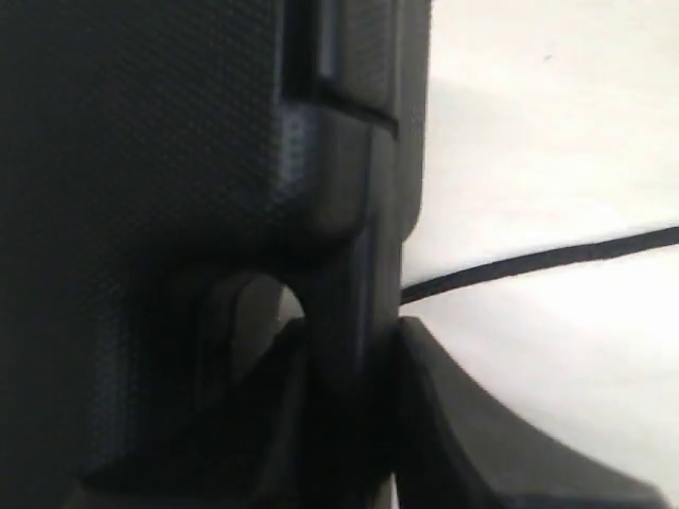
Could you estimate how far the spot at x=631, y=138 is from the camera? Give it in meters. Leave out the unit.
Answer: 0.214
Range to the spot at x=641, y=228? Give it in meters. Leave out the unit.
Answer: 0.212
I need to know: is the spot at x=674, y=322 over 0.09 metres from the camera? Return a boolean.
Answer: true
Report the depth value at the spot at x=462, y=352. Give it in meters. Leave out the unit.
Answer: 0.216
